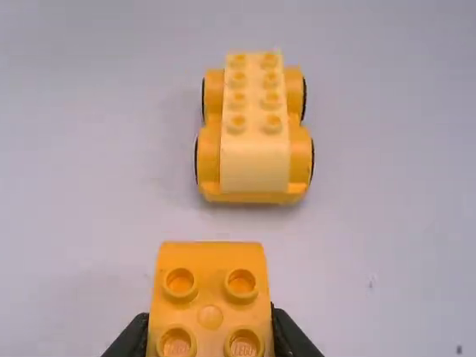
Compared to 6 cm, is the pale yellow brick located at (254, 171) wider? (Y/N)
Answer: N
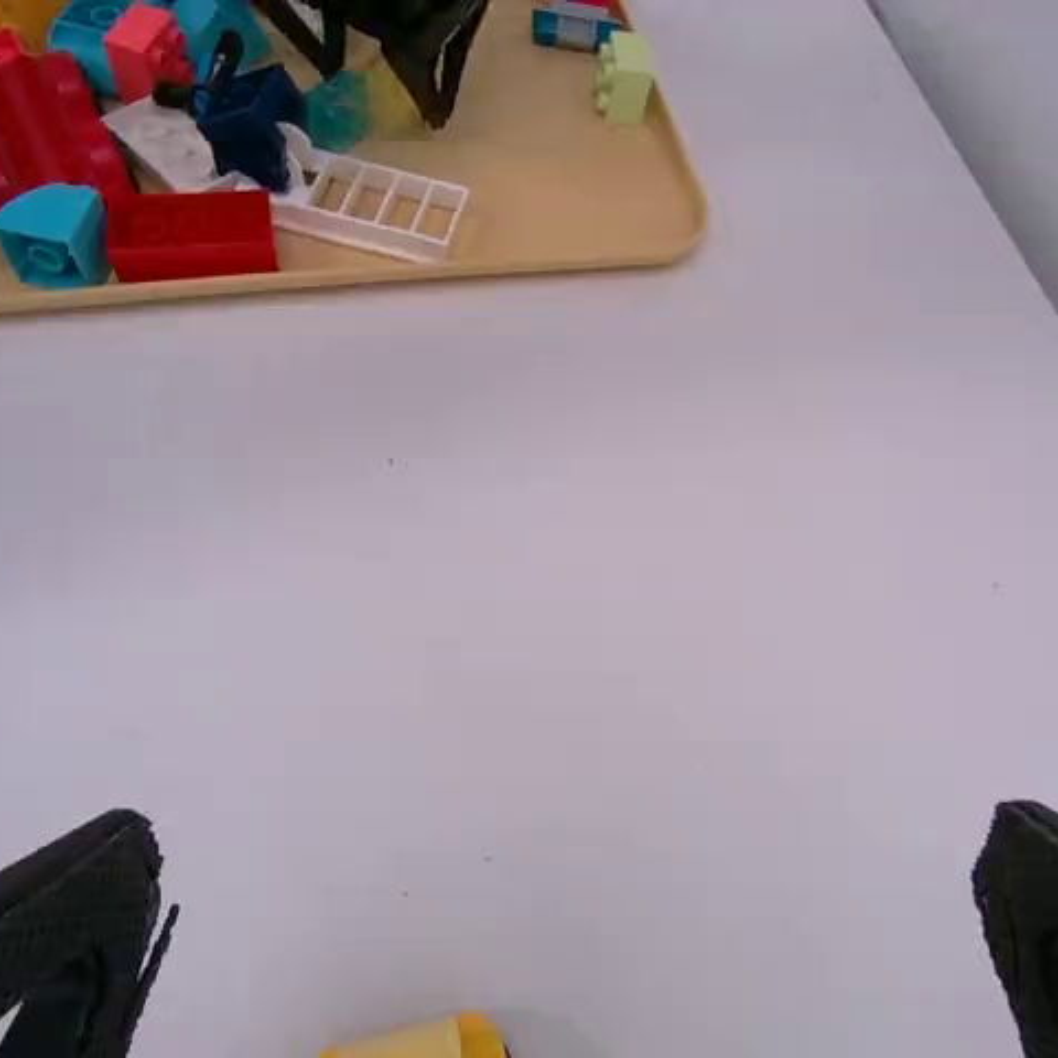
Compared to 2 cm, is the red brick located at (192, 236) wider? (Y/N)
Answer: Y
